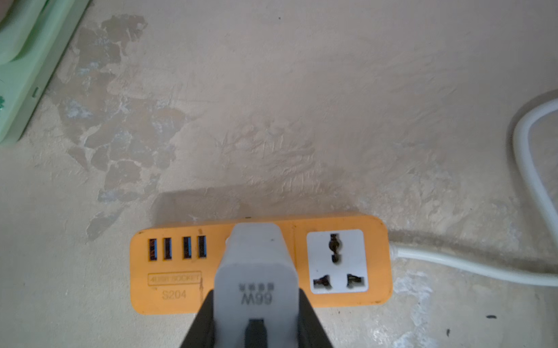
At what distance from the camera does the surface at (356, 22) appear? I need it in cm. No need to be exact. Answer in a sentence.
In camera coordinates, the surface at (356, 22) has a depth of 19 cm.
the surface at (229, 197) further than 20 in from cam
nope
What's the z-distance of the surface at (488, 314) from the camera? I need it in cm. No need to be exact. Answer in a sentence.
Along the camera's viewing axis, the surface at (488, 314) is 18 cm out.
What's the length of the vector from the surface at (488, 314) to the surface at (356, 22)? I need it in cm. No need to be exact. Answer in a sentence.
Taking depth into account, the surface at (488, 314) and the surface at (356, 22) are 22 cm apart.
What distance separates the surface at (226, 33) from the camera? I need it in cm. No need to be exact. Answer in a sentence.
Relative to the camera, the surface at (226, 33) sits at a depth of 19 cm.
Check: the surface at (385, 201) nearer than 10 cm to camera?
nope
